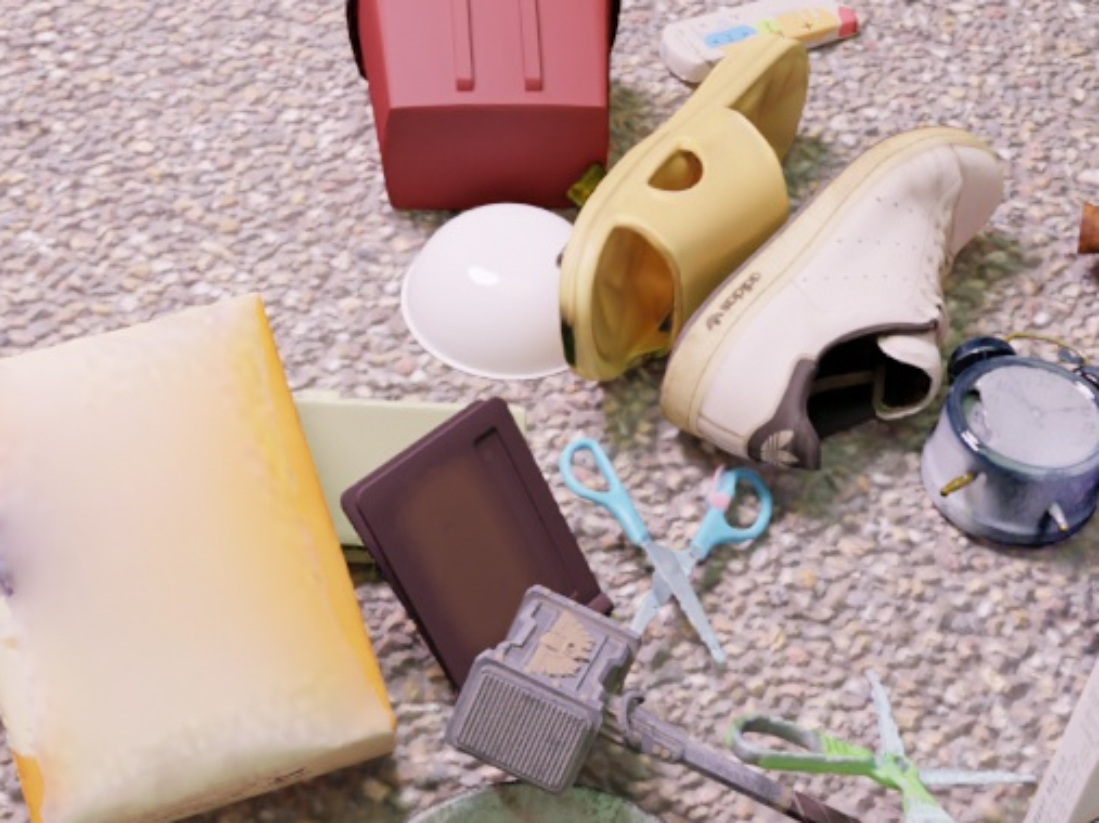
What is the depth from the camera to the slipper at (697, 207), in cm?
99.9
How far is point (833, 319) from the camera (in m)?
0.931
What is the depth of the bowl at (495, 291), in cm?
100.2
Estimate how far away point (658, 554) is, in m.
0.901
